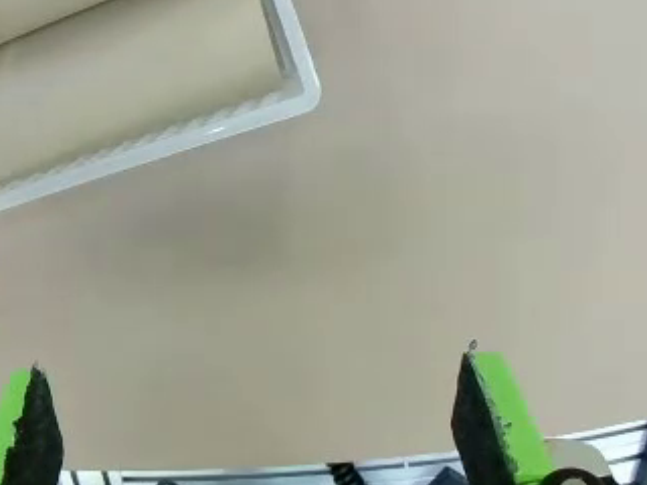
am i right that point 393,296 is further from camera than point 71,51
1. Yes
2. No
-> 1. Yes
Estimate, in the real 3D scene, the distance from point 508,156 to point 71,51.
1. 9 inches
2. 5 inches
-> 1. 9 inches
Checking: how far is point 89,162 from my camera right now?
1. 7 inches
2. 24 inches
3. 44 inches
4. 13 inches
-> 4. 13 inches
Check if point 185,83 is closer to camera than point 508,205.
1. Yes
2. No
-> 1. Yes
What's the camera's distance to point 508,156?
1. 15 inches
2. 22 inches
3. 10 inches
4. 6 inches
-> 1. 15 inches
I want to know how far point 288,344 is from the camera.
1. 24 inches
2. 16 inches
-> 2. 16 inches
